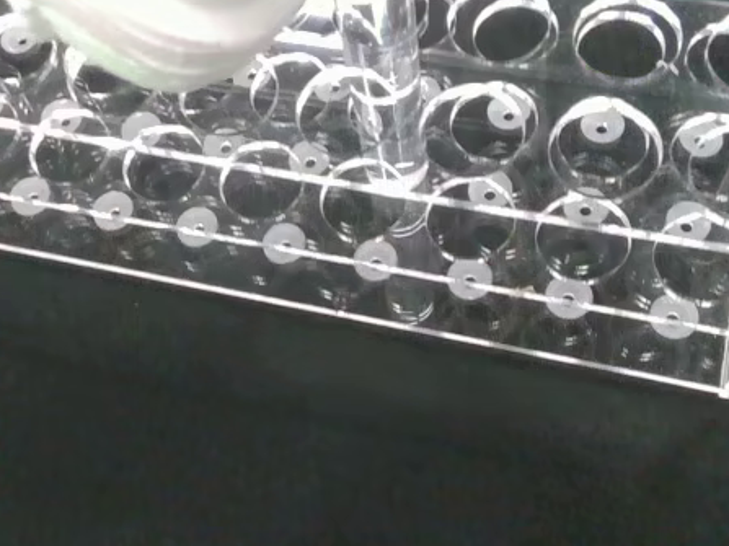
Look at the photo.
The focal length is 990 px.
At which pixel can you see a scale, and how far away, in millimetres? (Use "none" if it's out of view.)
none
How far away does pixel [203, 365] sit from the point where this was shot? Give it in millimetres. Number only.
242
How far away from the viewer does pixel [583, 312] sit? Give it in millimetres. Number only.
237
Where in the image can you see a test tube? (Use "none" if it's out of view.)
[377, 54]
